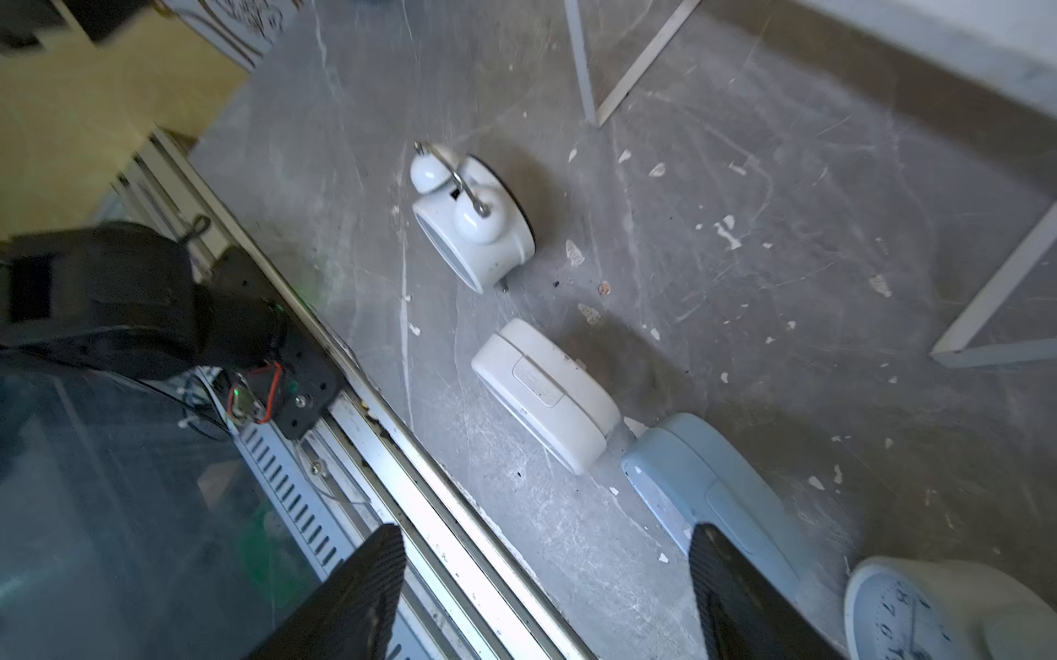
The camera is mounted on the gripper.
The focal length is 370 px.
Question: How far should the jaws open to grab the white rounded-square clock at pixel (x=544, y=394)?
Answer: Roughly 4.3 cm.

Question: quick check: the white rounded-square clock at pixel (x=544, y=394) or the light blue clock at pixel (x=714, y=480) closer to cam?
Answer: It looks like the light blue clock is nearer.

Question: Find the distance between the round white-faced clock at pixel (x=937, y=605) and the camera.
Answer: Around 18.1 cm.

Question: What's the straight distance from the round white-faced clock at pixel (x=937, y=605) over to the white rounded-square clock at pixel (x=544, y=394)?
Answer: The distance is about 21.4 cm.

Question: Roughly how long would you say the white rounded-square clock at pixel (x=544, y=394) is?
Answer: 8.7 cm.

